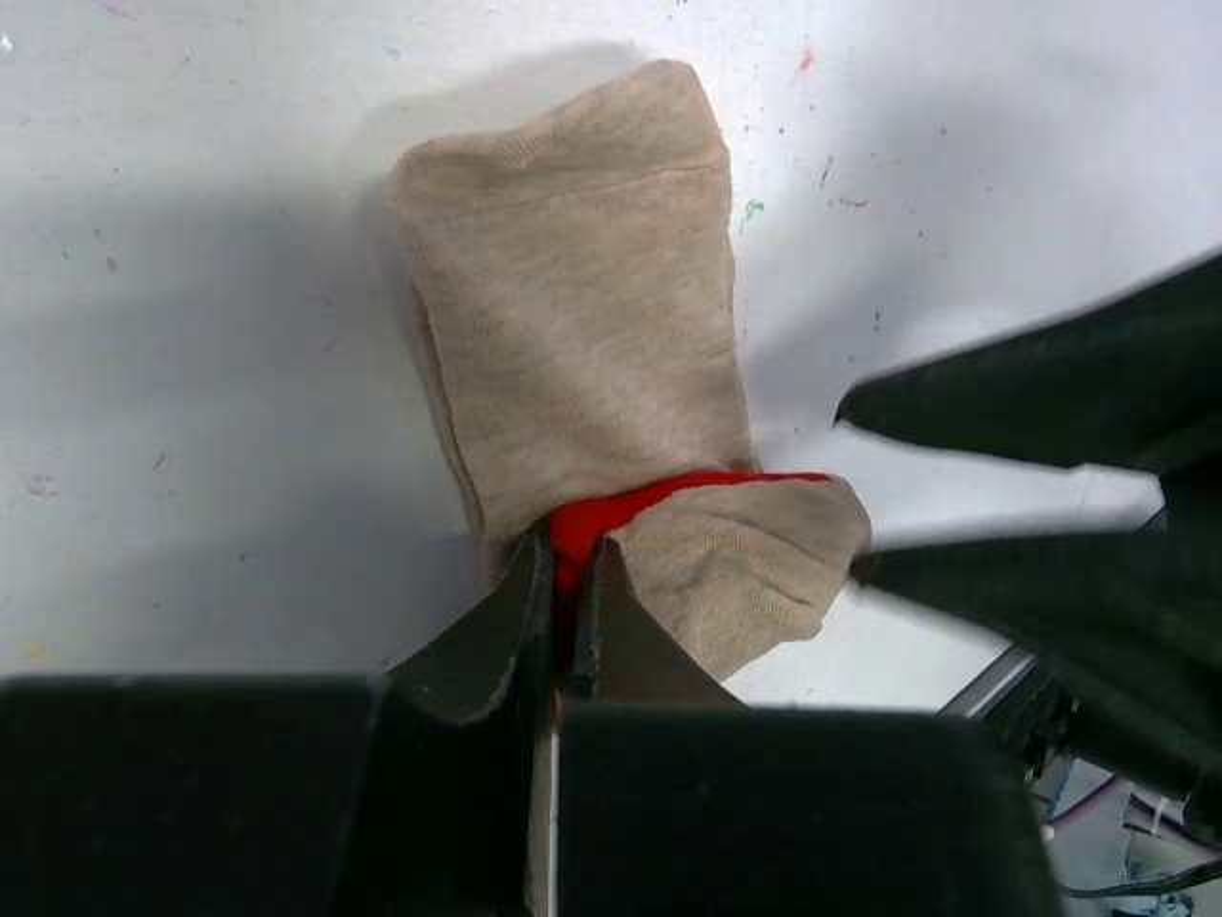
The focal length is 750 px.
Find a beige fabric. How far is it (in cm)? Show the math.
Pixel: (739, 568)
Edge pixels: (720, 488), (792, 638)
Apparent span = sqrt((792 - 720)**2 + (638 - 488)**2) = 166 px
Actual span ~ 3.8 cm
Distance = focal length * actual span / apparent span = 750 * 3.8 / 166 = 17.2 cm
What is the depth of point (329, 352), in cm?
12.2
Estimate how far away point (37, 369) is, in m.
0.098
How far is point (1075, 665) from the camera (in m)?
0.126
